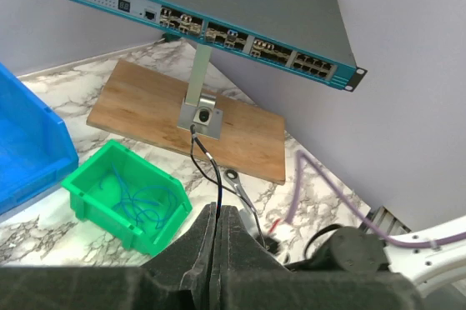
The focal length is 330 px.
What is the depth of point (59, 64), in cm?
71.3
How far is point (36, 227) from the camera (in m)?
0.503
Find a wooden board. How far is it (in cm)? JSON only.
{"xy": [137, 106], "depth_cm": 71.2}
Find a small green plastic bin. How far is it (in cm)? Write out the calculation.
Location: (93, 185)
Endpoints: (78, 167), (177, 230)
Apparent size = sqrt((177 - 78)^2 + (230 - 167)^2) = 117 px
Actual size ≈ 18.4 cm
Distance from the camera = focal length * actual size / apparent size = 330 * 18.4 / 117 = 51.9 cm
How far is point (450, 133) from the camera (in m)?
0.661
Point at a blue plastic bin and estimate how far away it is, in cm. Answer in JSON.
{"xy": [21, 152], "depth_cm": 56.0}
